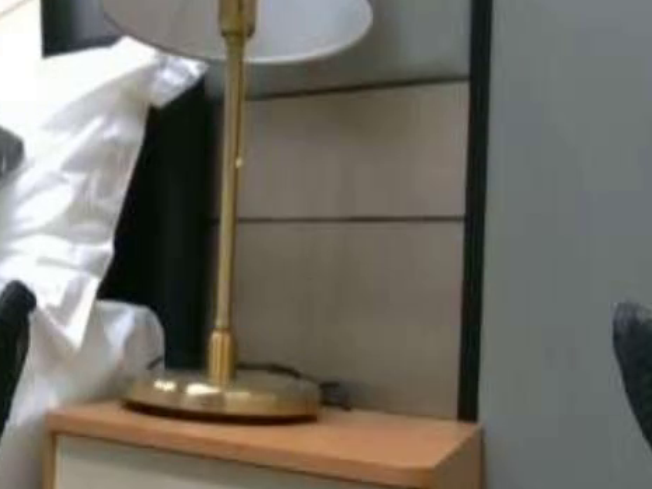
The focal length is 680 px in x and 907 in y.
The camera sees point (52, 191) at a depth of 78.0 centimeters.
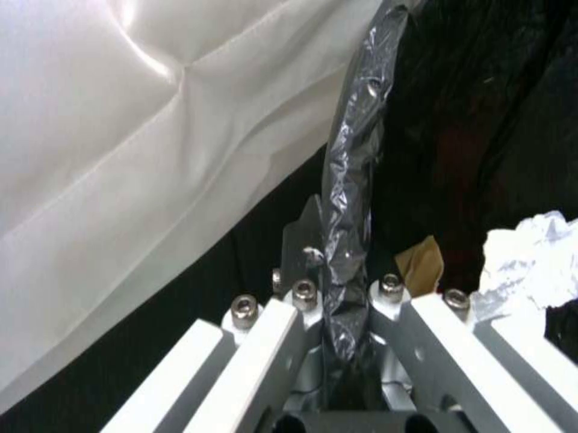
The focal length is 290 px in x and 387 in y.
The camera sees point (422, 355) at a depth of 8.1 centimeters.
